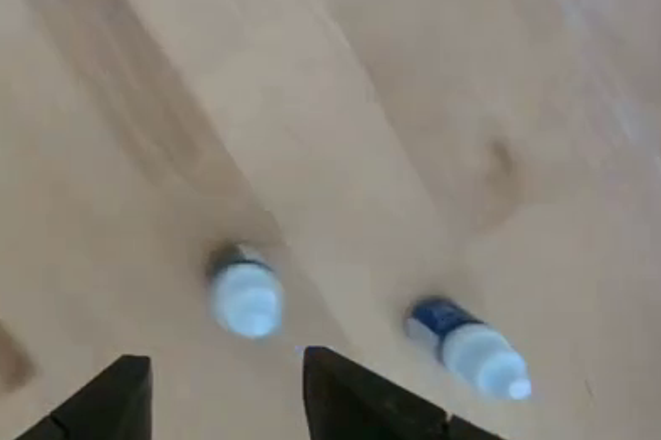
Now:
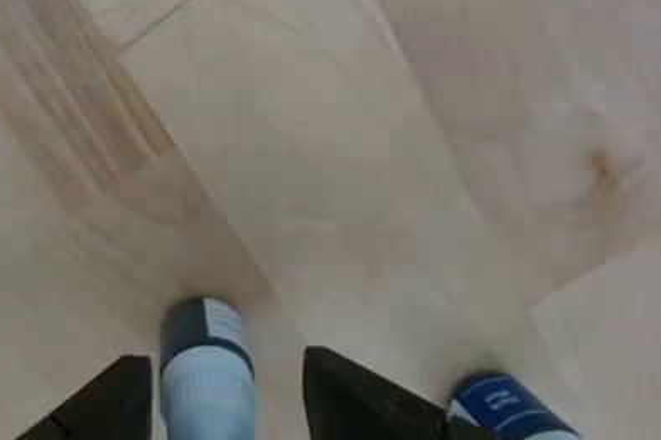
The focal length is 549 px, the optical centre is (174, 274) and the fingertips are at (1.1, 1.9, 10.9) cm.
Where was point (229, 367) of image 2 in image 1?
[259, 279]
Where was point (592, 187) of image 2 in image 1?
[498, 169]
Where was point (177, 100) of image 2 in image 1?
[225, 113]
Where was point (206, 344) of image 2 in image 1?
[244, 262]
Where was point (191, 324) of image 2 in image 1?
[231, 256]
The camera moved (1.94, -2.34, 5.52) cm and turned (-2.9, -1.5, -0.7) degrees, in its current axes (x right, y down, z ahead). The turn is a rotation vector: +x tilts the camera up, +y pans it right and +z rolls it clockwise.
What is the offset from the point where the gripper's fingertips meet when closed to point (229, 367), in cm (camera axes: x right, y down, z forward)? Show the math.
Match in image 1: (259, 279)
Lens distortion: small
Corrected for the turn = (259, 279) rotated by (2.9, 1.5, 0.7) degrees = (274, 252)
Shift in y = 252 - 367 = -115 px
Pixels from centre = 252 - 274 = -22 px
Depth = (focal length * move down - pixels from centre * move ahead) / shift = (549 * (-2.34) - (-22) * 5.52) / (-115) = (-1284.66 - (-121.44)) / (-115) = -1163.22 / (-115) = 10.1 cm
Right of the camera = (x - centre x) * depth / focal length = (229 - 174) * 10.1 / 549 = 1.0 cm
Down from the camera = (y - centre y) * depth / focal length = (367 - 274) * 10.1 / 549 = 1.7 cm
From the fingertips = (right, down, depth) - fingertips = (1.0, 1.7, 10.1) - (1.1, 1.9, 10.9) = (-0.1, -0.2, -0.8) cm
Would closing now pinch that exact spot? yes
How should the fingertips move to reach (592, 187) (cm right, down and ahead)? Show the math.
Match in image 1: (498, 169)
Lens distortion: small
Corrected for the turn = (498, 169) rotated by (2.9, 1.5, 0.7) degrees = (523, 142)
Shift in x = 523 - 592 = -69 px
Pixels from centre = 523 - 174 = 349 px
Depth = (focal length * move right - pixels from centre * move ahead) / shift = (549 * 1.94 - 349 * 5.52) / (-69) = (1065.06 - 1926.48) / (-69) = -861.42 / (-69) = 12.5 cm
Right of the camera ≈ 9.7 cm
Down from the camera ≈ -2.0 cm
From the fingertips = (right, down, depth) - fingertips = (9.7, -2.0, 12.5) - (1.1, 1.9, 10.9) = (8.6, -3.9, 1.6) cm
Would closing now pinch that exact spot? no
